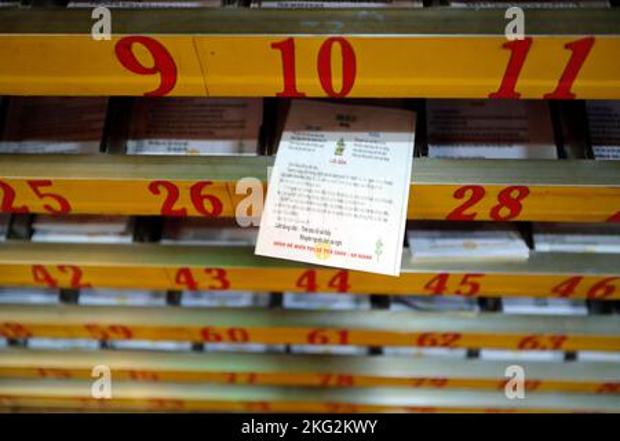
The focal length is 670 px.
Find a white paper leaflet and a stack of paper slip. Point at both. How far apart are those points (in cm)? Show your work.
White paper leaflet: pixel (341, 188), depth: about 54.4 cm
Stack of paper slip: pixel (196, 126), depth: about 59.8 cm
Difference in the image plane: about 14.0 cm
Depth difference = 59.8 - 54.4 = 5.4 cm
Total distance = sqrt(difference in the image plane^2 + depth difference^2) = sqrt(14.0^2 + 5.4^2) = 15.0 cm
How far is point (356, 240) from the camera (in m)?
0.539
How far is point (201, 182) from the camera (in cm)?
54.5
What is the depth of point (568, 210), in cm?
55.6
